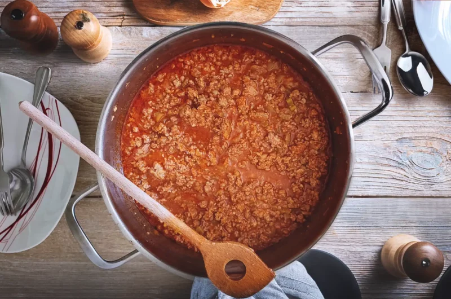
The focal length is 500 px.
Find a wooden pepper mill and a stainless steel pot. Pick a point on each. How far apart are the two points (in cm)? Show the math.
Wooden pepper mill: at (412, 258), depth ≈ 57.9 cm
Stainless steel pot: at (273, 47), depth ≈ 57.4 cm
Offset in the image plane ≈ 29.0 cm
Depth offset = 57.9 − 57.4 = 0.5 cm
Distance = √(offset in the image plane² + depth offset²) = √(29.0² + 0.5²) = 29.0 cm
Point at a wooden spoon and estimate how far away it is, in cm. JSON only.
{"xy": [204, 245], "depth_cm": 53.5}
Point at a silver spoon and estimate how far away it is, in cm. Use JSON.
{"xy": [22, 171], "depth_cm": 59.2}
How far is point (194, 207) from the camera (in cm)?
59.8
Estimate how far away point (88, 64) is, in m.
0.610
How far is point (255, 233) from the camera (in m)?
0.601
